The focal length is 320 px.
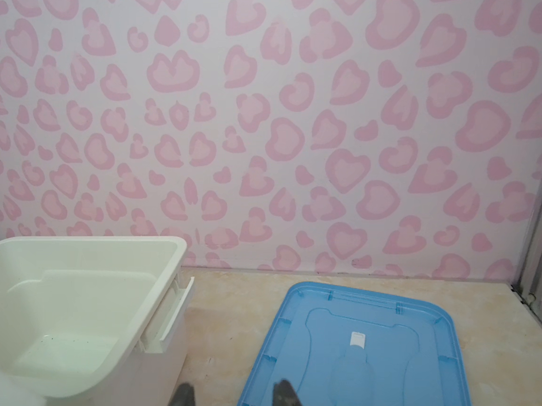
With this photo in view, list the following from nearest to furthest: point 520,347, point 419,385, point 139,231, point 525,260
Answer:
1. point 419,385
2. point 520,347
3. point 525,260
4. point 139,231

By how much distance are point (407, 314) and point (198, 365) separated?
330 millimetres

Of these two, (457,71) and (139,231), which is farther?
(139,231)

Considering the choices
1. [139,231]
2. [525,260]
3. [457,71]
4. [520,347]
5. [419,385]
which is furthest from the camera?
[139,231]

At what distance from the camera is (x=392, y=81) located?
20.86 inches

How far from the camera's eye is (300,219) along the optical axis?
2.067 feet

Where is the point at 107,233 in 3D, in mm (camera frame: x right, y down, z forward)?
(-389, 68, 705)

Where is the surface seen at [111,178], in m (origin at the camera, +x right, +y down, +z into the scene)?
(-0.349, -0.050, 0.653)

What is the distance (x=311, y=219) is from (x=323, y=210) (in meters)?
0.027

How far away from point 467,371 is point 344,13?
0.494 metres

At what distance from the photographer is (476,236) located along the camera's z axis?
1.969 ft

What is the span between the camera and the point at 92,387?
0.716ft

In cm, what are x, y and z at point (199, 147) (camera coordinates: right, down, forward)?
(-14.3, -9.9, 60.6)

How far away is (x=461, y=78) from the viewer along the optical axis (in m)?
0.518

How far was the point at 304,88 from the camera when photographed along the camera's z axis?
1.801 feet

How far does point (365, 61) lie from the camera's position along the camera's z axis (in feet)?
1.721

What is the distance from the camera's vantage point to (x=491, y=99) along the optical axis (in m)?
0.523

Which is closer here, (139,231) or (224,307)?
(224,307)

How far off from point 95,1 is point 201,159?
316mm

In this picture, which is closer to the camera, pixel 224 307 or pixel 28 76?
pixel 224 307

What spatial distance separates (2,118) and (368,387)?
84.3 centimetres

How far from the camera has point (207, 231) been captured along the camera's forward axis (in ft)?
2.187

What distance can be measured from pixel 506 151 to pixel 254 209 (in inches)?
16.33
